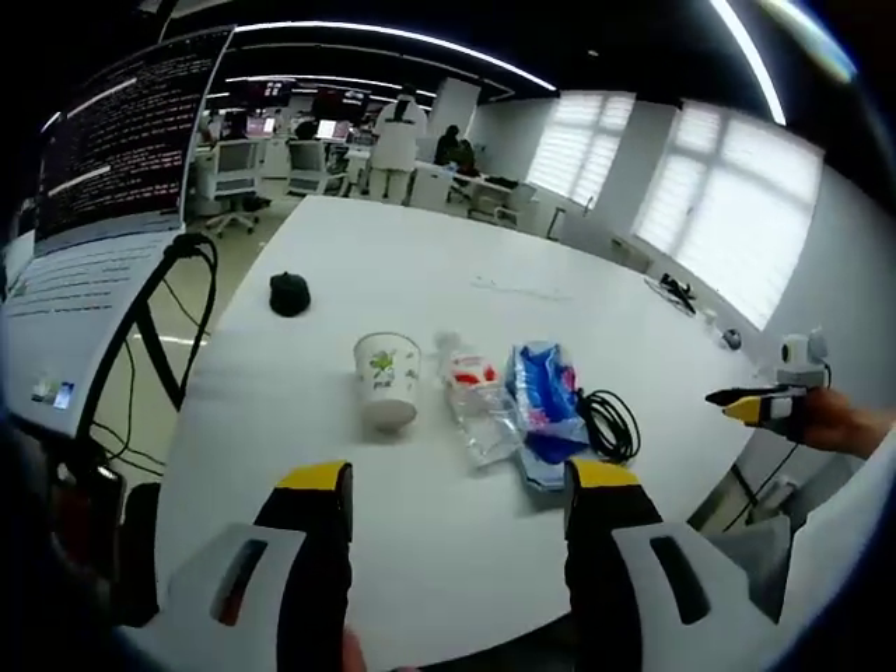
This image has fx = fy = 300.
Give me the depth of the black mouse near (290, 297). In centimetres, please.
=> About 37 centimetres.
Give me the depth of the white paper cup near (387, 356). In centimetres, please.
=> About 28 centimetres.
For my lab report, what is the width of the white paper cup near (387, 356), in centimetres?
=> 6 centimetres
